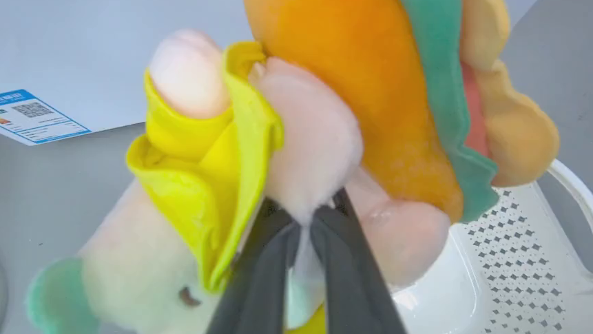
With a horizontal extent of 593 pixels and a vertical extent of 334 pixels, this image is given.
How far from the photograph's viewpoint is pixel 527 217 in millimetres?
292

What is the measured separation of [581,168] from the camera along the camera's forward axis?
41.2 centimetres

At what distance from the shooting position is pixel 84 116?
1.234ft

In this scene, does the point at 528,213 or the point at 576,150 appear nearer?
the point at 528,213

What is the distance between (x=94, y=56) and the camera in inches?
11.37

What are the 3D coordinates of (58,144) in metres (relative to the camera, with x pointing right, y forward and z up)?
(-0.306, 0.442, 0.029)

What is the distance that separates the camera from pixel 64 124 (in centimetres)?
38.1

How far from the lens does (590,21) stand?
1.569ft

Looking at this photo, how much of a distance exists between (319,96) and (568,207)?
0.458 meters

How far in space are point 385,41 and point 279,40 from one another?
30 millimetres

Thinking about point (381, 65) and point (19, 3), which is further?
point (19, 3)

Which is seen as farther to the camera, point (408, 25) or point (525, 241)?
point (525, 241)

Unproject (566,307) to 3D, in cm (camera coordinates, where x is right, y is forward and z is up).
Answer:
(21.6, 25.9, -11.4)

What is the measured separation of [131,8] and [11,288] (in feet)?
1.192

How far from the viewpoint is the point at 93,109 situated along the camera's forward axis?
14.42 inches

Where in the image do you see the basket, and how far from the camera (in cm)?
(531, 293), 29.9 cm

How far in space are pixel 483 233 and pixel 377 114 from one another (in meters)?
0.321

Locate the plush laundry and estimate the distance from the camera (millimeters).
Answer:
[359,79], 92 millimeters

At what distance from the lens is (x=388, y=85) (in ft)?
0.300
